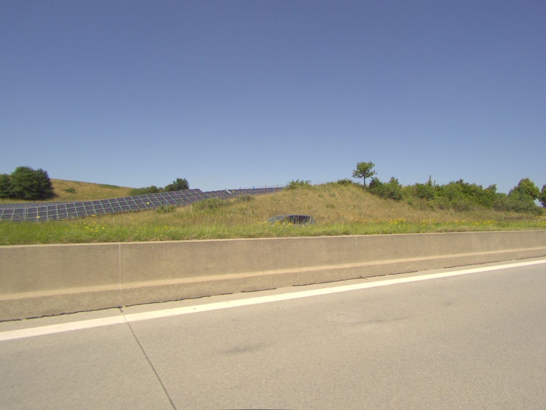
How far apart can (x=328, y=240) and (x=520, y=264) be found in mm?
6269

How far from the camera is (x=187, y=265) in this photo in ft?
18.3

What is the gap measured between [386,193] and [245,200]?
2922 centimetres

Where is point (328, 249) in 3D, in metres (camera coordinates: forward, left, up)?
(7.34, -1.19, -0.93)

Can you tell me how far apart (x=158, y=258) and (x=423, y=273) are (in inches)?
240

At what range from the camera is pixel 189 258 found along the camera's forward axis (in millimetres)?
5689

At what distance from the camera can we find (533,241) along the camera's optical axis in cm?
1281

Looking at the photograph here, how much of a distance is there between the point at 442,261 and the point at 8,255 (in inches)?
383

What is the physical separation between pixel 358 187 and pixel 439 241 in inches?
1904

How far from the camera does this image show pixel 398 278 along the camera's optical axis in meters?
7.36

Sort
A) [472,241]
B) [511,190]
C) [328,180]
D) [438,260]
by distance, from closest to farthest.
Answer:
[438,260] → [472,241] → [328,180] → [511,190]

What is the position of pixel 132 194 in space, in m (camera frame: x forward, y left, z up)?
(48.81, 20.82, 1.49)

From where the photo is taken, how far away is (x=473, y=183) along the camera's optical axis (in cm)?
6937

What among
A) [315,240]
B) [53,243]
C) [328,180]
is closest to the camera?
[53,243]

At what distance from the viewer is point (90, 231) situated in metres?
5.20

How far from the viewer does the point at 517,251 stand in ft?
39.0

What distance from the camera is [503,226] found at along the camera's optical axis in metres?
12.1

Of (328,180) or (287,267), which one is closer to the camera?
(287,267)

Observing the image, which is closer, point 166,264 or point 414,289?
point 166,264

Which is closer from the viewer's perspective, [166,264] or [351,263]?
[166,264]

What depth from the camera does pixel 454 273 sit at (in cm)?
823

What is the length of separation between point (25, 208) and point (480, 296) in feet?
161

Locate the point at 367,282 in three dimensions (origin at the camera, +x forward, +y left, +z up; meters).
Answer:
(6.94, -1.92, -1.51)
